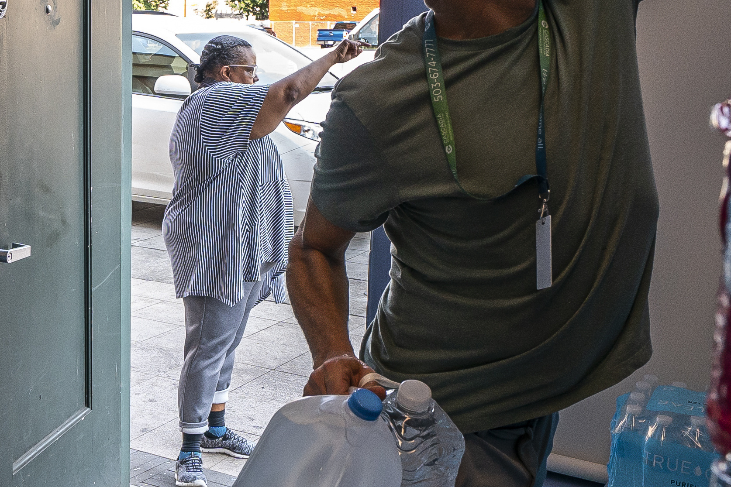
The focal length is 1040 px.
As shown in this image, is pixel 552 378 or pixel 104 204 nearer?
pixel 552 378

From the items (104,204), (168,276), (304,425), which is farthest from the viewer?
(168,276)

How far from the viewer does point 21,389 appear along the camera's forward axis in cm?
254

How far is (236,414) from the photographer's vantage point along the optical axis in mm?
4580

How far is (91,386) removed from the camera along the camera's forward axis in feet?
9.64

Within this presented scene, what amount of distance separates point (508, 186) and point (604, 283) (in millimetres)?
210

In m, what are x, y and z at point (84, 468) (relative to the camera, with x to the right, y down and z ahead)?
(-0.81, 0.65, 2.93)

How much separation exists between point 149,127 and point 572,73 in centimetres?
631

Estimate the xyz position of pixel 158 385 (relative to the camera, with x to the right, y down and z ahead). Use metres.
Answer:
(-0.98, 0.68, 4.85)

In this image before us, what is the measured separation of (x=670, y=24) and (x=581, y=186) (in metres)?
0.89

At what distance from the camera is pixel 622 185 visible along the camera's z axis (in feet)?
5.32

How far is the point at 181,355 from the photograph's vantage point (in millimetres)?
5267

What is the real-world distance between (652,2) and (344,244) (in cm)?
99

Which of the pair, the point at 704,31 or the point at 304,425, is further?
the point at 704,31

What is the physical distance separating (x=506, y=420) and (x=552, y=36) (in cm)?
61

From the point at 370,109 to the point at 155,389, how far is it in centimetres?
343

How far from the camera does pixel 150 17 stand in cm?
795

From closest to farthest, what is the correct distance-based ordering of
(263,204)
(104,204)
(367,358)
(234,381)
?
(367,358) → (104,204) → (263,204) → (234,381)

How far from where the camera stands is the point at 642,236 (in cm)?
165

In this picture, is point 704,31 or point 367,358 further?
point 704,31

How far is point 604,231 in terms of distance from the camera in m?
1.63

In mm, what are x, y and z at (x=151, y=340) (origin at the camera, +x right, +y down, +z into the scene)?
(-1147, 520, 5470)

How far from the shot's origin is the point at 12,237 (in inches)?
95.8
